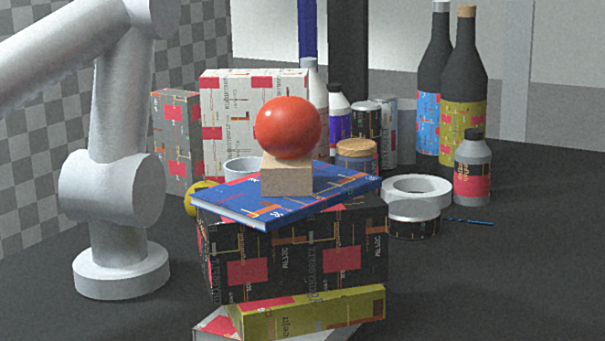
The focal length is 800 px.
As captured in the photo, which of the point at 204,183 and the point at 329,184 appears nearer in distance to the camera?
the point at 329,184

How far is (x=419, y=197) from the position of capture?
48.57 inches

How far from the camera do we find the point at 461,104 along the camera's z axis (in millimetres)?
1284

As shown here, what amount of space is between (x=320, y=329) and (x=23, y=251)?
511mm

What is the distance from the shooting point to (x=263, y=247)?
0.81 m

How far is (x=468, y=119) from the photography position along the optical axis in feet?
4.23

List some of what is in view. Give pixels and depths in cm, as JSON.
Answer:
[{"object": "box", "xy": [178, 137], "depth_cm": 130.1}, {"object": "can", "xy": [413, 219], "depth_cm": 112.2}]

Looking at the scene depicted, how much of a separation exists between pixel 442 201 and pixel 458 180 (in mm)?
43

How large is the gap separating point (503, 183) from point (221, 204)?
27.18 inches

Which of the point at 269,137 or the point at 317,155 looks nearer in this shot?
the point at 269,137

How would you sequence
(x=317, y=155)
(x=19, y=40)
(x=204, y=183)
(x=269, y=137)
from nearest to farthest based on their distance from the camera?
(x=269, y=137) → (x=19, y=40) → (x=204, y=183) → (x=317, y=155)

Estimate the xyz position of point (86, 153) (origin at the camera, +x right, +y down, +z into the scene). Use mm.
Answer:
(-267, -21, 987)

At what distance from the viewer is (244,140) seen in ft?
4.06

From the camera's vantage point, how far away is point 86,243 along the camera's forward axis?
1156 millimetres

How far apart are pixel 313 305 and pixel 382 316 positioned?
0.275 ft

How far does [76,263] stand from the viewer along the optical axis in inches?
39.58

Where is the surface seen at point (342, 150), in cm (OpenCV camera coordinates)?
(6.2, -3.1, 124.6)

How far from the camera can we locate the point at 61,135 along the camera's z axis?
148.3 centimetres
